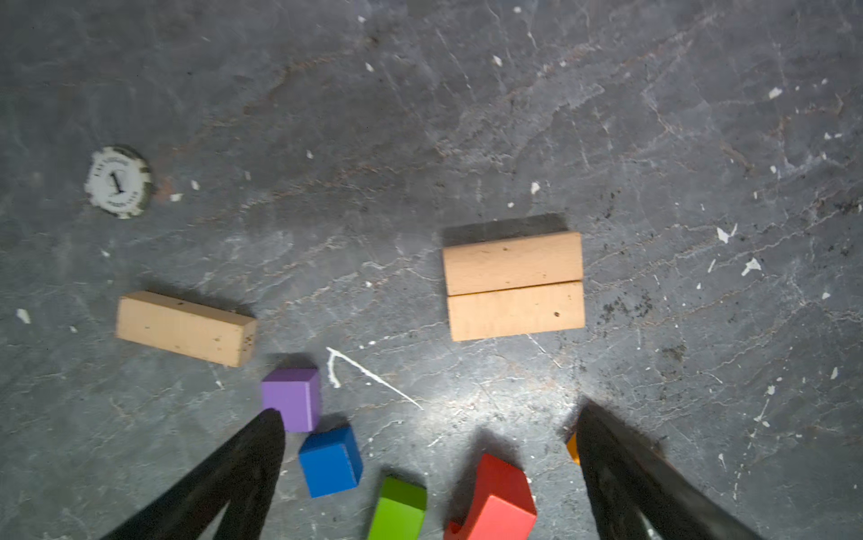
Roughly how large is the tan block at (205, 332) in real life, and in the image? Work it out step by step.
True size ≈ 7.9 cm
Edges: (118, 311), (253, 345)
Size in the image = sqrt((253 - 118)^2 + (345 - 311)^2) = 139 px
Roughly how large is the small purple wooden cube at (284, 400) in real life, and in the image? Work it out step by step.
True size ≈ 3.3 cm
Edges: (262, 400), (320, 400)
Size in the image = 320 - 262 = 58 px
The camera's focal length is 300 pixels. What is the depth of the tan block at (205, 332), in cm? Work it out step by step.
Depth = focal length * true size / size in the image = 300 * 7.9 / 139 = 17.1 cm
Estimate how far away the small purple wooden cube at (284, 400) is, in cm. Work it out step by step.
Depth = focal length * true size / size in the image = 300 * 3.3 / 58 = 17.1 cm
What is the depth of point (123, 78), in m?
0.179
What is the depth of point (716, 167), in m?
0.171
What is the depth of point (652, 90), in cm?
16.9
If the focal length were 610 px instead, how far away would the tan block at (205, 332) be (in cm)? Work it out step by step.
Depth = focal length * true size / size in the image = 610 * 7.9 / 139 = 34.7 cm
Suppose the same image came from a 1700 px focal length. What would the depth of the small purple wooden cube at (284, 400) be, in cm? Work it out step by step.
Depth = focal length * true size / size in the image = 1700 * 3.3 / 58 = 96.7 cm
